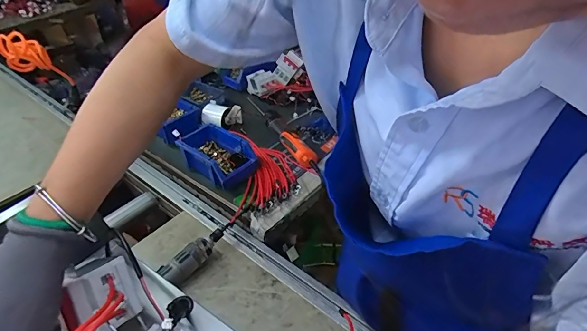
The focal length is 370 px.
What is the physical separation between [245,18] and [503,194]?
0.225 m

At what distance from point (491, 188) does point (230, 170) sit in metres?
0.633

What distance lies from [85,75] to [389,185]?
2.703 m

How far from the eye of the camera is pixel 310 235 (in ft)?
3.563

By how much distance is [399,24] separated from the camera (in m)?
0.207

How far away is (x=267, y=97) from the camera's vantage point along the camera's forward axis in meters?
1.036

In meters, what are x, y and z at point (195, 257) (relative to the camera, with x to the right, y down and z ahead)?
(-0.167, 0.157, 0.630)

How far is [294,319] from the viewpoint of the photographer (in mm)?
576

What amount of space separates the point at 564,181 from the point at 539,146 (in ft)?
0.062

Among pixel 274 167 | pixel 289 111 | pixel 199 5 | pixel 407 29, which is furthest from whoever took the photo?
pixel 289 111

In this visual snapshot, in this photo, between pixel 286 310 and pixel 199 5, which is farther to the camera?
pixel 286 310

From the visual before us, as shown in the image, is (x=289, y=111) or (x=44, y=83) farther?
(x=44, y=83)

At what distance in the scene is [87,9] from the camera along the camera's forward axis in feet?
7.782

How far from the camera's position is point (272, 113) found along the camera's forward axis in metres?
0.986

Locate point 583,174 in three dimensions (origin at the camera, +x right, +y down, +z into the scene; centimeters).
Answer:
(12.1, 0.4, 15.4)

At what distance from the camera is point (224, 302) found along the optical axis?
0.606 meters

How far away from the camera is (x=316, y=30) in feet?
0.974

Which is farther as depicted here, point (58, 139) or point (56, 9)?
point (56, 9)

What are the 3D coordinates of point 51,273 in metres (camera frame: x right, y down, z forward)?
(-0.183, 0.081, 0.280)

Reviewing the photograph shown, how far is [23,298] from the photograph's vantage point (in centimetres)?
26.5

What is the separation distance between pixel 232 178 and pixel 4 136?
0.772m

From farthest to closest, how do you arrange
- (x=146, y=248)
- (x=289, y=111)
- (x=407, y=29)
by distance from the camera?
(x=289, y=111)
(x=146, y=248)
(x=407, y=29)

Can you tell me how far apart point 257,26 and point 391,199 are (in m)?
0.175
